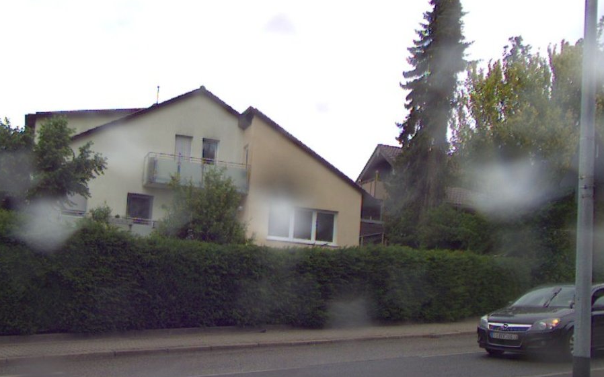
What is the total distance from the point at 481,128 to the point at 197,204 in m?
14.2

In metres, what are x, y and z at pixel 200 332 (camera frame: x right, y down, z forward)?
(-2.39, 3.27, 15.41)

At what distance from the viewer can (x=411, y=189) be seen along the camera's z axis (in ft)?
114

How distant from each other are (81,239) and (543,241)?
18.7 metres

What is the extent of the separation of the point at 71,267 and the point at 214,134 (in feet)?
55.0

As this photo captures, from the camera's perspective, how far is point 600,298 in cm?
1424

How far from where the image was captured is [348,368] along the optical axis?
10544 millimetres

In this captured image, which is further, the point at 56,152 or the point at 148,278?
the point at 56,152

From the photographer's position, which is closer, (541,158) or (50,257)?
(50,257)

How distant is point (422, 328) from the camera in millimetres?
19032

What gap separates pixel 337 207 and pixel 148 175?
8.60m

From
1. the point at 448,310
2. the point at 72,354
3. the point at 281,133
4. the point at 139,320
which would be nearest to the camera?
the point at 72,354

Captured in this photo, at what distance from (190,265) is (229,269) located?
1.27 meters

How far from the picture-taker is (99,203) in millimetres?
25672

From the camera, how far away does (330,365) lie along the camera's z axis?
10.8m

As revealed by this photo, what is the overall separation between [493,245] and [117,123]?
1591cm

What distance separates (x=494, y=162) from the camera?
31.1 m

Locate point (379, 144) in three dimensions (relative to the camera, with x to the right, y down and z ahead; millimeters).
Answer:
(4968, -2722, 46768)

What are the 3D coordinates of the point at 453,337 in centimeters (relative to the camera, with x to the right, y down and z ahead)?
(349, 341, 1631)

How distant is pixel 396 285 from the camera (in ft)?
68.5

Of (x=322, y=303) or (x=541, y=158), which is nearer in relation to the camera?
(x=322, y=303)

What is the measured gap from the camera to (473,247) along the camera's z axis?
27.0 meters

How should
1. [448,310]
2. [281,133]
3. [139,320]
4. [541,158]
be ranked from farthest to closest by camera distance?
[281,133] → [541,158] → [448,310] → [139,320]
